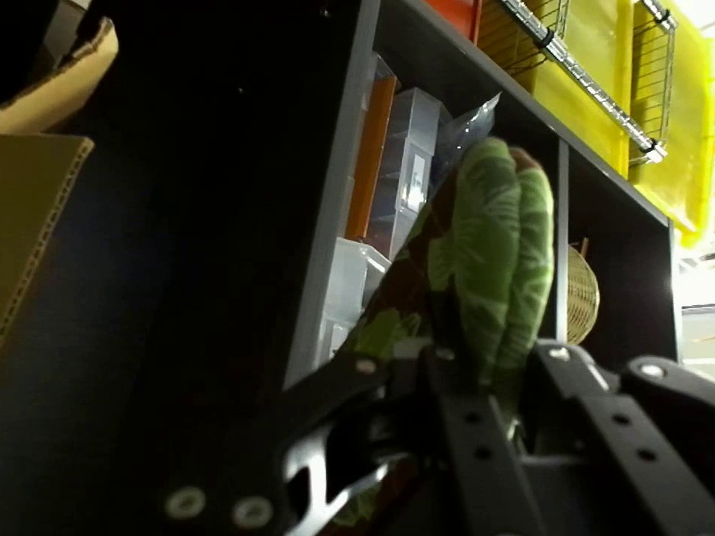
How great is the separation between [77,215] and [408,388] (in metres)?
0.70

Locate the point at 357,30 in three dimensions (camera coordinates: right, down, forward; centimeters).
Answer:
(0.0, -24.5, 56.4)

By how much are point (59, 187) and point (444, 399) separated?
22.9cm

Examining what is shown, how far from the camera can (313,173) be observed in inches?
20.62

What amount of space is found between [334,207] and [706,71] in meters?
1.25

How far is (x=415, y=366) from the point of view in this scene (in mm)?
129

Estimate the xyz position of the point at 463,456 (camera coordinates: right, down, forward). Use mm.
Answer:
(17, 29, 85)

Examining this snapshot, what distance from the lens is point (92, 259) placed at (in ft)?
2.33

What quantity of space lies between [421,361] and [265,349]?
1.200 feet

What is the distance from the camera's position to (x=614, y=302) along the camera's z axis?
1009mm

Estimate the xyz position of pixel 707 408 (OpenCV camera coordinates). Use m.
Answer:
(0.069, 0.027, 0.105)

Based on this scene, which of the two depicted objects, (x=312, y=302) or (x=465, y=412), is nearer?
(x=465, y=412)

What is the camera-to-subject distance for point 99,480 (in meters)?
0.67

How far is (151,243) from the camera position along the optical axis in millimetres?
759

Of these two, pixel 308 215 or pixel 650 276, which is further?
pixel 650 276

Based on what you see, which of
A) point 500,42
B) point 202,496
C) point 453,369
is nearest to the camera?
point 202,496

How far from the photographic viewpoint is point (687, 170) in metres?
1.17

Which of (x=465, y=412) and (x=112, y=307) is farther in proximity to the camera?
(x=112, y=307)

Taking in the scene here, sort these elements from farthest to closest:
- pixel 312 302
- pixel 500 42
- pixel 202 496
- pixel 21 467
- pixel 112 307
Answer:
pixel 500 42, pixel 112 307, pixel 21 467, pixel 312 302, pixel 202 496

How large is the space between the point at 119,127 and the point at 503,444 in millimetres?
791

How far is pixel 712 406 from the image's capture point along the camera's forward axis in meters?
0.11

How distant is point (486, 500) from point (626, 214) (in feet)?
3.27

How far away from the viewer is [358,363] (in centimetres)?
11.8
